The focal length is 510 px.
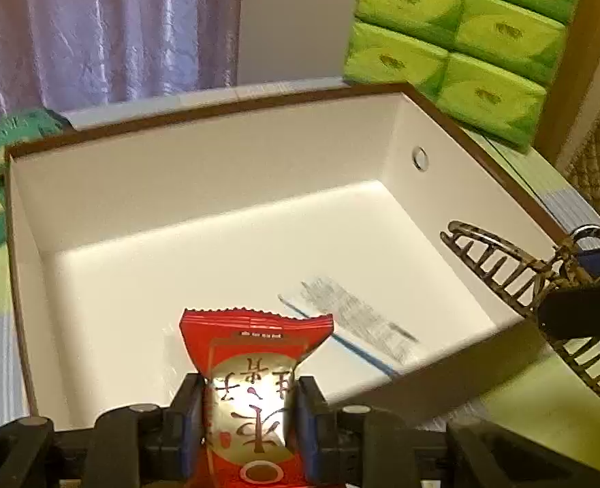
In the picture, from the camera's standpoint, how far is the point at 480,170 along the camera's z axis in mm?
380

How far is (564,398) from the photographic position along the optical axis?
36.4 centimetres

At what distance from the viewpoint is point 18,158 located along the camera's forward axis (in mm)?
314

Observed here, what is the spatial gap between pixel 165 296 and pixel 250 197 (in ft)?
0.402

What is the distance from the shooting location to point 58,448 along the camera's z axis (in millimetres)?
84

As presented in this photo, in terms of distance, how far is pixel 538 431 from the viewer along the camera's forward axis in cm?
34.0

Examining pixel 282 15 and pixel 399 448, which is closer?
pixel 399 448

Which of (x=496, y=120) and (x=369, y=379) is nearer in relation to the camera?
(x=369, y=379)

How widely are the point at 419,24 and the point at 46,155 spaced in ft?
1.515

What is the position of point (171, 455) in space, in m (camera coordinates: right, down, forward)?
(-0.025, 0.042, 0.092)

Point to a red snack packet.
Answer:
(256, 375)

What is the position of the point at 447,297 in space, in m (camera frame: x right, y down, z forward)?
(0.125, 0.044, 0.416)

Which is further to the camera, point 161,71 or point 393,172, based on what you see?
point 161,71

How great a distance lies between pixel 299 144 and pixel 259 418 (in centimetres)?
33.1

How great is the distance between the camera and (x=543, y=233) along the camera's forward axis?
335mm

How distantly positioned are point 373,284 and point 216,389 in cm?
29.9

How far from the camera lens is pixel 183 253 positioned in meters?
0.412

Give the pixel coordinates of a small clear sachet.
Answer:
(351, 317)

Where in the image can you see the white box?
(195, 198)

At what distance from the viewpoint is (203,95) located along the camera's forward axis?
60.4 cm
